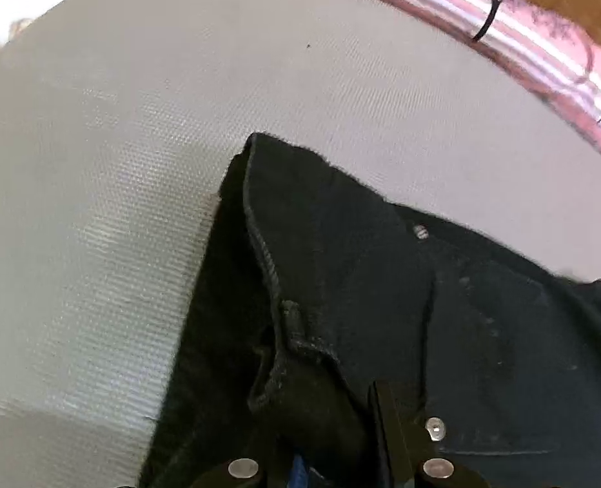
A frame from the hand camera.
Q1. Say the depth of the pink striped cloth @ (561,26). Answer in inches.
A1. 14.8 inches

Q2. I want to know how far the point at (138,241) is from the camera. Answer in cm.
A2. 20.3 centimeters

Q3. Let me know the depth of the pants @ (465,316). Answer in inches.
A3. 8.8 inches

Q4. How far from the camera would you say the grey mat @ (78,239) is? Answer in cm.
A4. 19.4 centimeters

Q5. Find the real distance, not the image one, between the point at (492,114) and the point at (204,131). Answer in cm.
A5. 28.5 centimeters

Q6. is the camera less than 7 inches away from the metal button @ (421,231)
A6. no

